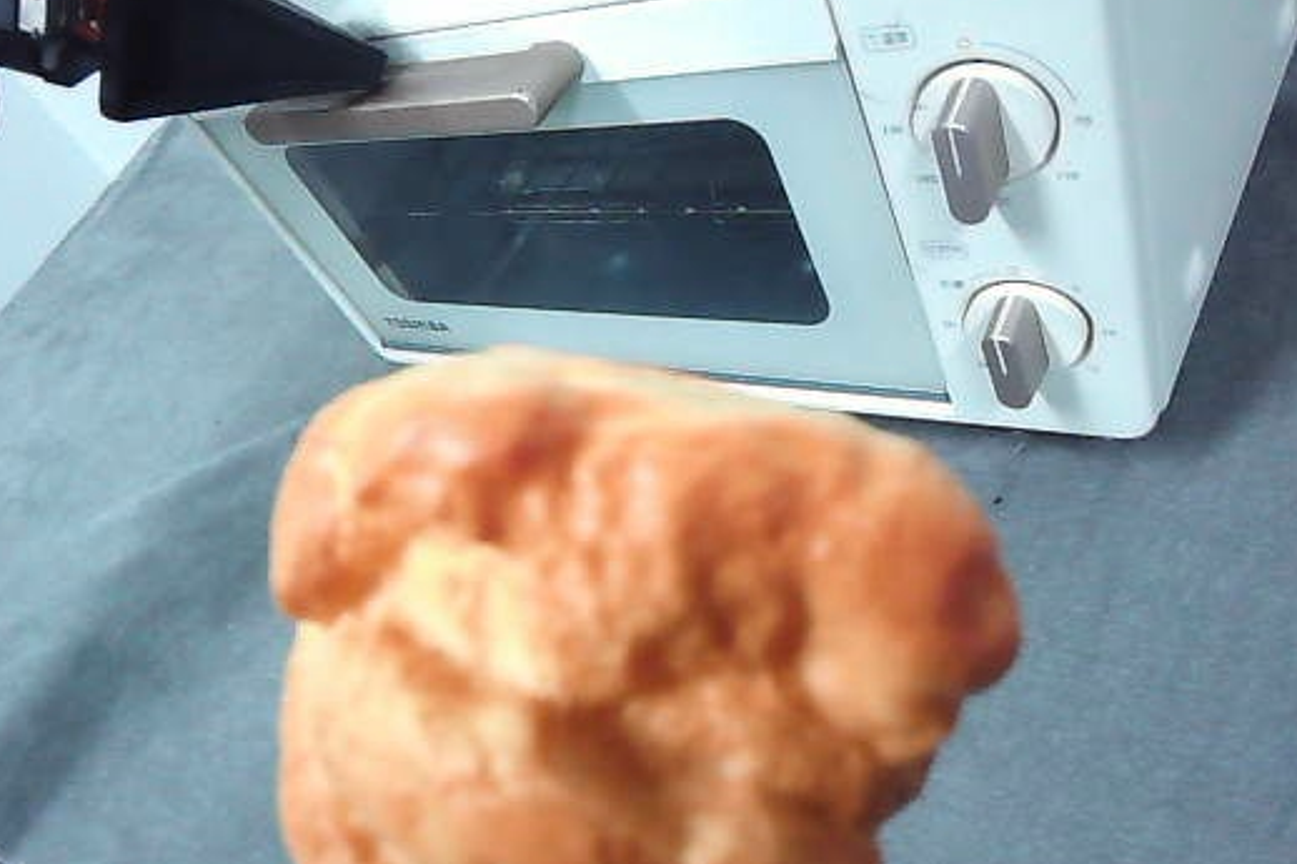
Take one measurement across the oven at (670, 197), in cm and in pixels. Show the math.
Actual size: about 38.2 cm
Endpoints: (256, 197), (1238, 197)
Apparent size = 1238 - 256 = 982 px
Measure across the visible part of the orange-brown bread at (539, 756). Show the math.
Actual size: about 4.6 cm
Endpoints: (281, 756), (935, 756)
Apparent size = 935 - 281 = 654 px
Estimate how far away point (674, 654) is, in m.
0.07
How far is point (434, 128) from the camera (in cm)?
35.4
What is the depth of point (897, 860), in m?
0.35
